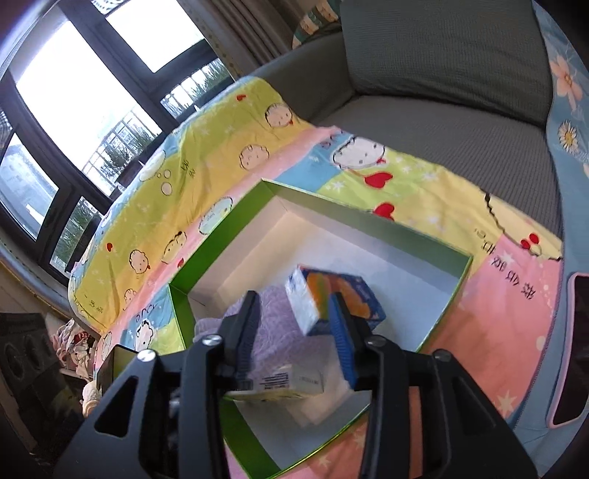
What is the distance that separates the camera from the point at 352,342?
0.078m

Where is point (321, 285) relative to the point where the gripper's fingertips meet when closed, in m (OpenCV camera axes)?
(0.017, -0.005, 0.033)

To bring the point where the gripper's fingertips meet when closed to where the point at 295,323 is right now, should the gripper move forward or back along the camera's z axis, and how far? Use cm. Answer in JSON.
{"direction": "forward", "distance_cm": 2.8}

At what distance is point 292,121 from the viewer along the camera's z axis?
525mm

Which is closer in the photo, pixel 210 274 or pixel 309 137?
pixel 210 274

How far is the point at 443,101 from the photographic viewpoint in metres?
0.348

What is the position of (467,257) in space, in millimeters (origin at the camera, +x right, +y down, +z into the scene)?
(102, 10, 107)

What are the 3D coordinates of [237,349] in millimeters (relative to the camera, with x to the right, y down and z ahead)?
(-22, 40, 75)

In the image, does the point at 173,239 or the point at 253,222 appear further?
the point at 173,239

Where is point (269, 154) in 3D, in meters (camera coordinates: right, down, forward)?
(-0.065, -0.213, 0.524)

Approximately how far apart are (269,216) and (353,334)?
0.261 metres

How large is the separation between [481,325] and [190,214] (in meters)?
0.593

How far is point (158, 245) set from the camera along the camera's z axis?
533mm

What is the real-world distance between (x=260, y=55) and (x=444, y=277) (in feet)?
3.676

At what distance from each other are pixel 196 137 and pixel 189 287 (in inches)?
15.64

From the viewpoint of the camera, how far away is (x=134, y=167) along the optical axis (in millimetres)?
1015

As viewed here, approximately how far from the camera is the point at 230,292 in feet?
0.993

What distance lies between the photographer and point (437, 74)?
0.991 feet

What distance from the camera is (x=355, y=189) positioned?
30.5cm

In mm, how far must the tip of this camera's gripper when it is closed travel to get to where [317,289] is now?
30

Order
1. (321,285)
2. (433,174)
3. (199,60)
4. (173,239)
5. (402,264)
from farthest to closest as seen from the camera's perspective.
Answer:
(199,60), (173,239), (433,174), (402,264), (321,285)

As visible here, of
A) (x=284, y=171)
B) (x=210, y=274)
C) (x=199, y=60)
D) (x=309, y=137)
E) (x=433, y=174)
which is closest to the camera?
(x=433, y=174)

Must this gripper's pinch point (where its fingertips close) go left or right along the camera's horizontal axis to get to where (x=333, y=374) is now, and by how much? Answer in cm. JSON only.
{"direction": "right", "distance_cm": 3.2}

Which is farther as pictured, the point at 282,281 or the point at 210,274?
the point at 210,274

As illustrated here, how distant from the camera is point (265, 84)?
0.492 m

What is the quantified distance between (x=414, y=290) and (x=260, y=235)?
0.732ft

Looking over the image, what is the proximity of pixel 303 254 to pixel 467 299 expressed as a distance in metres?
0.191
